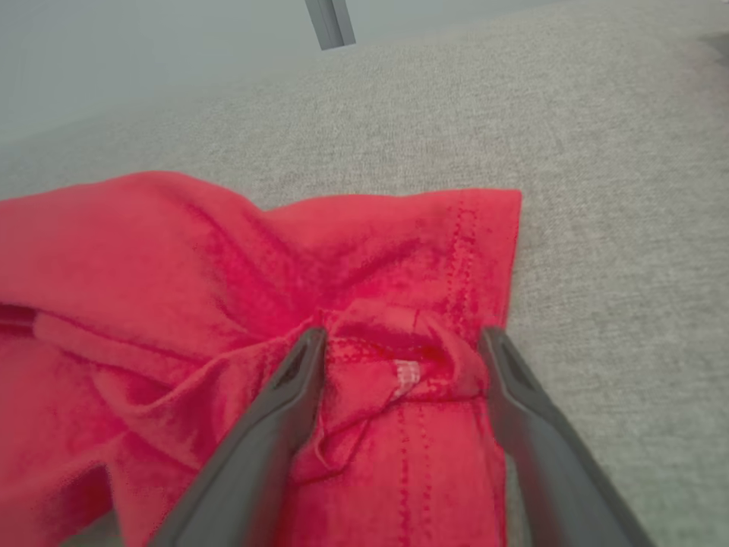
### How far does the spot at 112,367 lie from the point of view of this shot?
10.1 cm

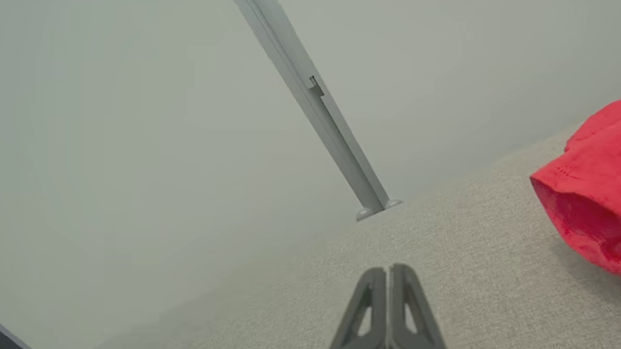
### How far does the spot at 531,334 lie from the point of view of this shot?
22.1 cm

